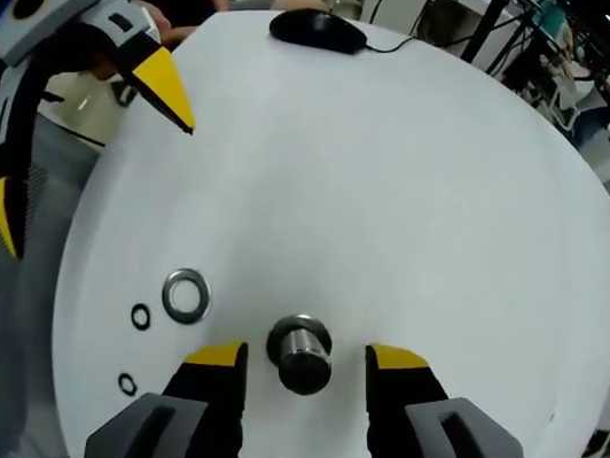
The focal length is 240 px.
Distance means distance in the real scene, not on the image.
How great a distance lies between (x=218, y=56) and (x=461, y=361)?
0.356 m

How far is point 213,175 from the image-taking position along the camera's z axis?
16.1 cm

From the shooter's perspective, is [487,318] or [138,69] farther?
[487,318]

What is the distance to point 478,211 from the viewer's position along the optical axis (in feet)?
0.541

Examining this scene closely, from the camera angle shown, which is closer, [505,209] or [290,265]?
[290,265]

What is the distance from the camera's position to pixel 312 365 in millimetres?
70

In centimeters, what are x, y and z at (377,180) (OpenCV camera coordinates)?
(5.2, -3.4, 16.5)

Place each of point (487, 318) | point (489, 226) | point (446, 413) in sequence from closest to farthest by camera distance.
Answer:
point (446, 413) → point (487, 318) → point (489, 226)

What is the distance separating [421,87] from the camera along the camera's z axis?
20.1 centimetres

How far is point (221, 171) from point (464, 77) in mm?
318

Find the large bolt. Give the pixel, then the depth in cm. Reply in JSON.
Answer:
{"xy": [299, 354], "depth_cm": 7.2}

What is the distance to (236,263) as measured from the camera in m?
0.145

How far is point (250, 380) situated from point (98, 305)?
13.0 cm

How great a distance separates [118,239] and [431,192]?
23.9cm

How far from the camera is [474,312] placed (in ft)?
0.466

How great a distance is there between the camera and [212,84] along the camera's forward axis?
0.189 meters

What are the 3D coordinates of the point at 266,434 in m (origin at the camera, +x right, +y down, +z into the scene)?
(-0.023, 0.131, 0.114)

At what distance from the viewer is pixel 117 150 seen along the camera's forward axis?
166mm
